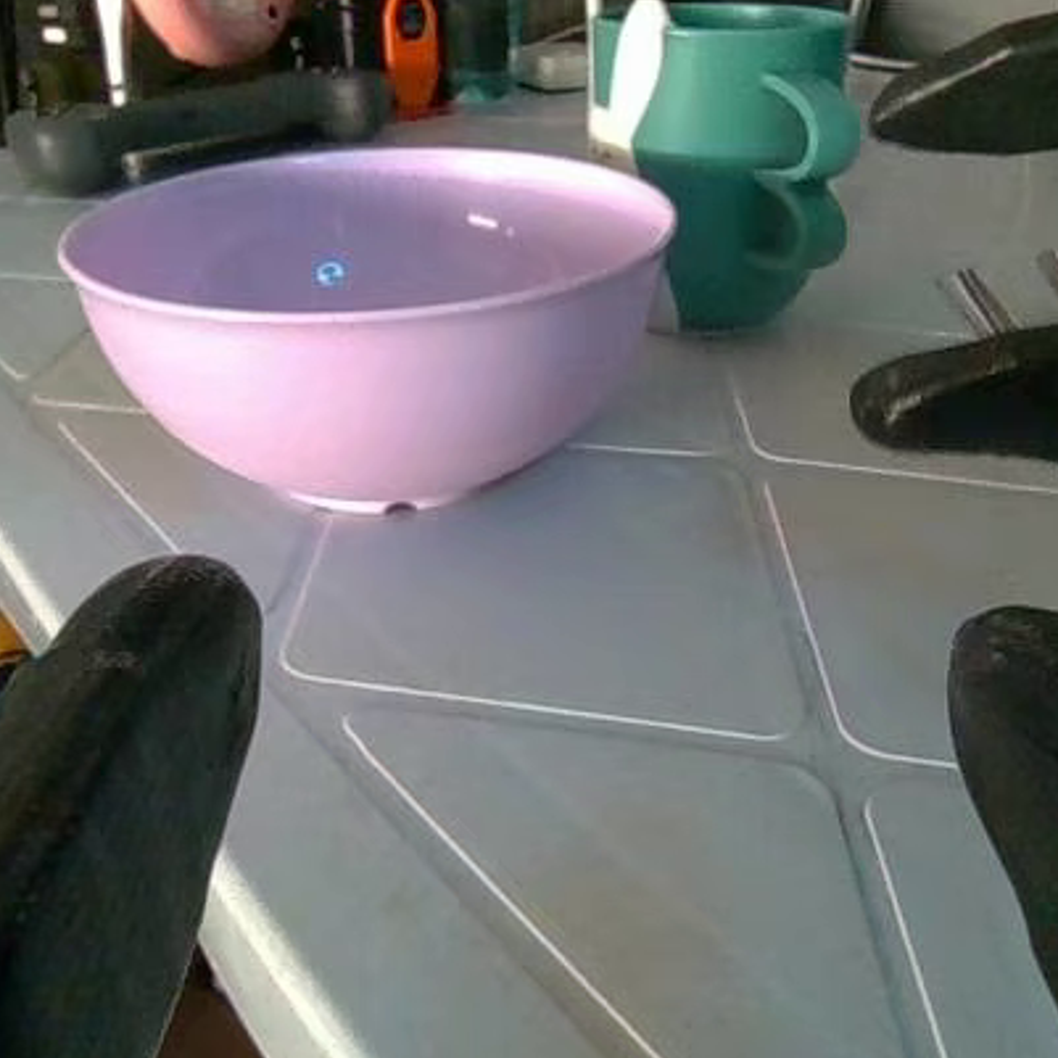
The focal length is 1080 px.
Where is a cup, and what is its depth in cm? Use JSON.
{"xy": [718, 101], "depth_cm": 29.6}
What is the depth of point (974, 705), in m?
0.096
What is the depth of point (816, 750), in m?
0.185
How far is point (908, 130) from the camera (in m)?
0.217
